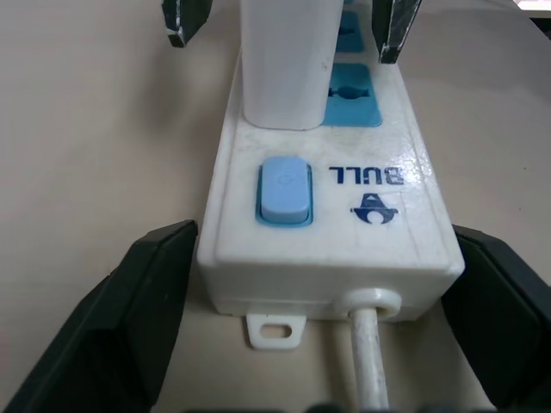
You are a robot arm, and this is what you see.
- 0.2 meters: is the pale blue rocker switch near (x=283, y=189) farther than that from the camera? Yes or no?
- no
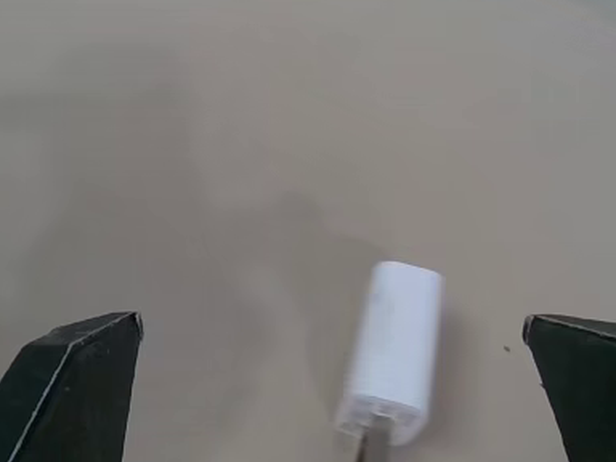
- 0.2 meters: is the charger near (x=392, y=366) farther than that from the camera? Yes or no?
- no
